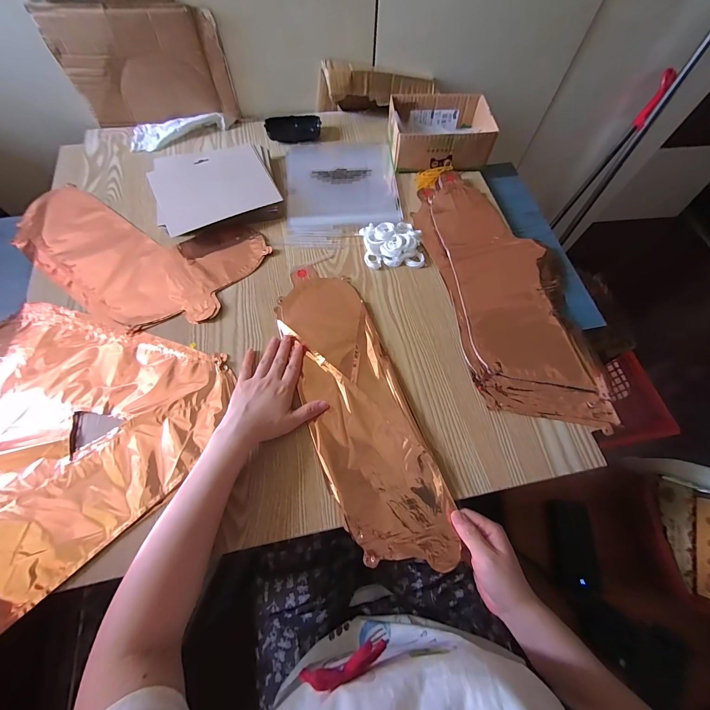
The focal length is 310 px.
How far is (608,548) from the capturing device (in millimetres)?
727

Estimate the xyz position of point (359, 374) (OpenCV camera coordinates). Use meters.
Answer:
(0.006, 0.028, 0.435)

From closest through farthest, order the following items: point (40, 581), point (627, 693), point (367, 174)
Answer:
point (627, 693), point (40, 581), point (367, 174)

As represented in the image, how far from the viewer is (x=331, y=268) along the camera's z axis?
52.0 cm

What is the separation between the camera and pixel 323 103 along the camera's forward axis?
27.08 inches

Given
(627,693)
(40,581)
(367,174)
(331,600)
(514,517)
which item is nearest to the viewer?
(627,693)

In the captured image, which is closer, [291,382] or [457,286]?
[291,382]

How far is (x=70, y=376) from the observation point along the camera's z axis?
0.434 meters

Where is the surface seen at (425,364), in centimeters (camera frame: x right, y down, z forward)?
(10.2, 1.4, 45.2)

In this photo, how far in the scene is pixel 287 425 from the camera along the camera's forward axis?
0.386 metres

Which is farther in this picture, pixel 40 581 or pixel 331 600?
pixel 331 600

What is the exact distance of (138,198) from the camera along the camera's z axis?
22.80 inches

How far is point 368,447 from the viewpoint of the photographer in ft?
1.303

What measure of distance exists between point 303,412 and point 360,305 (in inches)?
7.28

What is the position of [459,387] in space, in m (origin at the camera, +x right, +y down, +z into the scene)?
(0.146, 0.046, 0.437)

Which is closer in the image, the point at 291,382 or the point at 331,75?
the point at 291,382

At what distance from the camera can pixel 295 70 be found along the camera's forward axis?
24.97 inches

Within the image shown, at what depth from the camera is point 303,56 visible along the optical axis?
0.620 meters

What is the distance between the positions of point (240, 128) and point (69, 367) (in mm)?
577

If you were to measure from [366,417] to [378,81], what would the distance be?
0.682 m

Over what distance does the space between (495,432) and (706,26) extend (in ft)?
3.427

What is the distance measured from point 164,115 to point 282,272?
47.7 centimetres

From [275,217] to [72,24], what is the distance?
0.451 meters
